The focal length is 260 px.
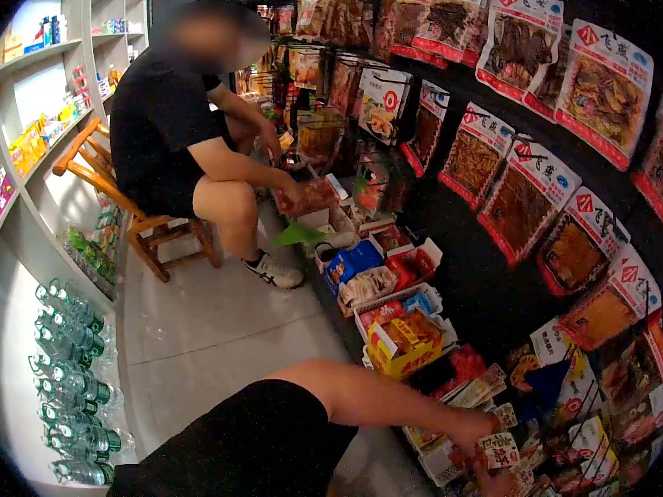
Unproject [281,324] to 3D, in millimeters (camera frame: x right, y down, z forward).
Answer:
(-262, 397, 1273)

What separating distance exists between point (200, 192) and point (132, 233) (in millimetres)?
526

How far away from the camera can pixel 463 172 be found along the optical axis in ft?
1.877

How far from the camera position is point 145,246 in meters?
0.882

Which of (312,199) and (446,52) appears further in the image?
(312,199)

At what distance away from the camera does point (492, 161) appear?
48.3cm

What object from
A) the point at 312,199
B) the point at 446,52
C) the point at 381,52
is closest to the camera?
the point at 446,52

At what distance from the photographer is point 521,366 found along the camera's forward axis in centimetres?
51.6

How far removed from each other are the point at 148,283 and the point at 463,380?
1.306 metres

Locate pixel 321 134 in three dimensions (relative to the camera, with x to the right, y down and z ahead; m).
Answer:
(-0.045, -0.504, 1.045)

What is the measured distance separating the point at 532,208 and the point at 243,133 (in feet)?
3.253

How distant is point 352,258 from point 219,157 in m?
0.518

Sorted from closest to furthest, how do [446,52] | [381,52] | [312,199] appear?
[446,52] < [381,52] < [312,199]

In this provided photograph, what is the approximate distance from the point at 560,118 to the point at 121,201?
1248 millimetres

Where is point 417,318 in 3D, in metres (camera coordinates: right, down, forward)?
(0.235, 0.192, 0.653)

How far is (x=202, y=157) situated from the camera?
0.563 meters

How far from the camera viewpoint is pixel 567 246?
37.0cm

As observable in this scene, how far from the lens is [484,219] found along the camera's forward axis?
0.548 m

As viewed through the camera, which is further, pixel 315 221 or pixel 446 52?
pixel 315 221

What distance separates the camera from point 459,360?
2.143 feet

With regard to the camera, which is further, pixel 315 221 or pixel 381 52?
pixel 315 221

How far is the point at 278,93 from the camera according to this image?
5.180 feet

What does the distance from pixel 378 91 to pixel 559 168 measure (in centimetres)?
58.2
